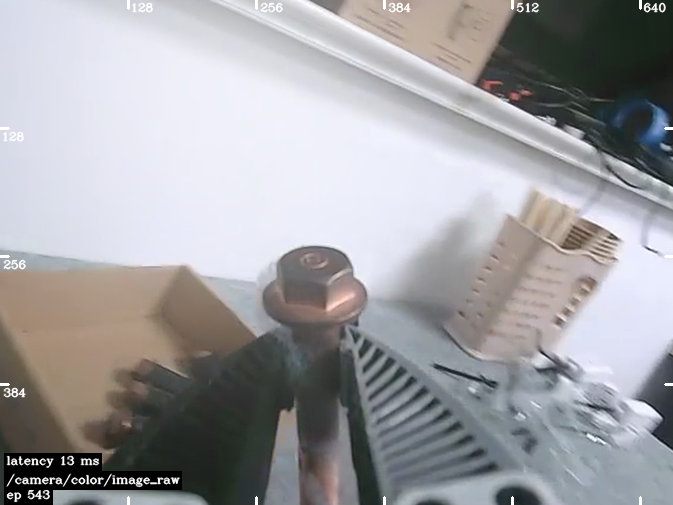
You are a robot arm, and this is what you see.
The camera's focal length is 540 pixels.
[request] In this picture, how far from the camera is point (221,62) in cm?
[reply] 44.1
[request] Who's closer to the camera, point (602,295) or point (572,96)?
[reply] point (572,96)
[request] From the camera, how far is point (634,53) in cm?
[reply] 91.2
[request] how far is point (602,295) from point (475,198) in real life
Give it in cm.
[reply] 35.2
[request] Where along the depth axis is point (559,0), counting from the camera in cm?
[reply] 78.9
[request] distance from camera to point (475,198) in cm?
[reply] 64.9
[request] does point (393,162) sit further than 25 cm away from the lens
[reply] yes
